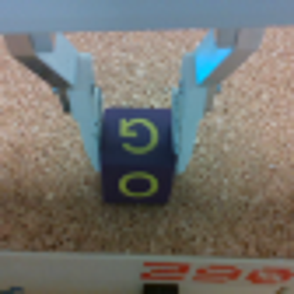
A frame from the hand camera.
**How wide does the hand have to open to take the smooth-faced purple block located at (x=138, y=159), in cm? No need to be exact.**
Looks like 3 centimetres.

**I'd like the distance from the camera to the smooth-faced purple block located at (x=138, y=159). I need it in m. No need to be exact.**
That's 0.17 metres.

